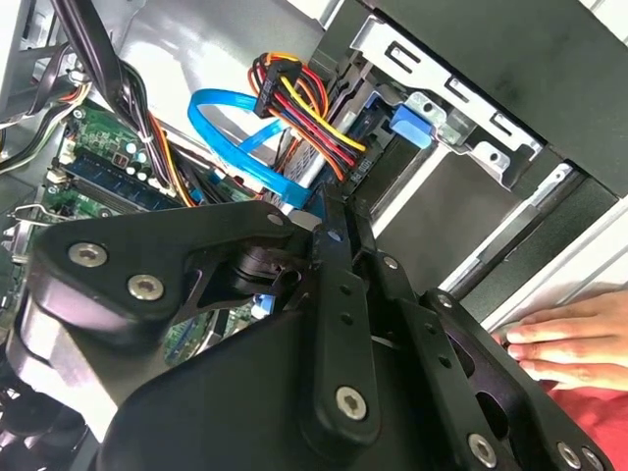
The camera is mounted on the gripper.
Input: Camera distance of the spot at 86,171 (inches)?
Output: It's 11.4 in away.
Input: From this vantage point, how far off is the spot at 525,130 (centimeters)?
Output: It's roughly 14.3 cm from the lens.
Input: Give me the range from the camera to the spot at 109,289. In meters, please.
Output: The camera is 0.068 m from the spot at 109,289.
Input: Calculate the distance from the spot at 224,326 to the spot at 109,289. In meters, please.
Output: Approximately 0.265 m.
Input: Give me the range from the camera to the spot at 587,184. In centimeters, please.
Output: 14.9 cm.
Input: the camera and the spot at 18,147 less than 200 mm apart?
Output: no
